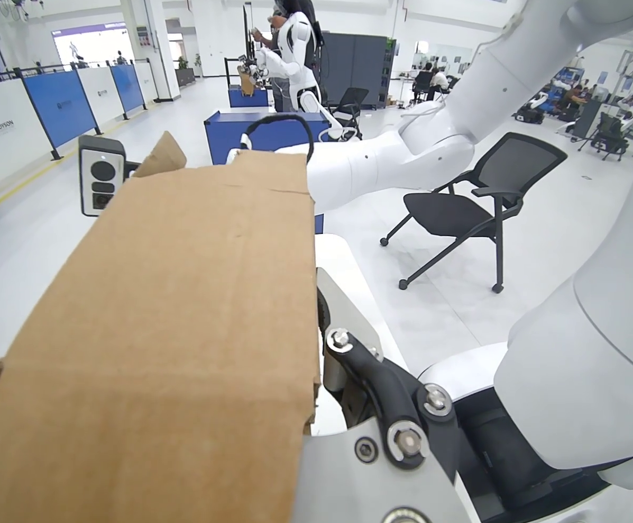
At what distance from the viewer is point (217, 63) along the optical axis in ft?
20.445

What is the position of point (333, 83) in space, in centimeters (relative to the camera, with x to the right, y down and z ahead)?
(35.5, -371.8, 534.7)

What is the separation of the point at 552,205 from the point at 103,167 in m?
3.621

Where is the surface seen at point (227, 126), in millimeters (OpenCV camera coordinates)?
(-438, -660, 1237)

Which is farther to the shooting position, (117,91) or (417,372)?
(117,91)

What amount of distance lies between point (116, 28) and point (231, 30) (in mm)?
2532

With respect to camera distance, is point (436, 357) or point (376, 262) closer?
point (436, 357)

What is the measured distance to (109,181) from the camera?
0.212 m

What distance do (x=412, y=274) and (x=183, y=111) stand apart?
6.254m

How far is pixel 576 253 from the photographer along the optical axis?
1937mm

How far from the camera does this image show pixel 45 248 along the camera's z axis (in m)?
1.690

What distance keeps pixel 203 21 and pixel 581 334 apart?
8.481m

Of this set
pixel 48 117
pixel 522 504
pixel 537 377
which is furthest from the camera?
pixel 48 117

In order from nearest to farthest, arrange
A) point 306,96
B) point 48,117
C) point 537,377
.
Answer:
point 537,377 < point 306,96 < point 48,117

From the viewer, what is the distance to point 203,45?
19.731 ft

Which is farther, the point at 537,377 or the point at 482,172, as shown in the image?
the point at 482,172

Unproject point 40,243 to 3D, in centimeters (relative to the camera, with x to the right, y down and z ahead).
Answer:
(-207.5, -14.0, 173.0)

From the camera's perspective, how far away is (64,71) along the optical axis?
10.928 feet

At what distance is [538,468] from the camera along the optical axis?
0.593 meters

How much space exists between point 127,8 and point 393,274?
7.981 m

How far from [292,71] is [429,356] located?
215.4 cm

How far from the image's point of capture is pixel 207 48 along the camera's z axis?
6061 millimetres

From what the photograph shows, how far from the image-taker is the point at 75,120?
3595 mm
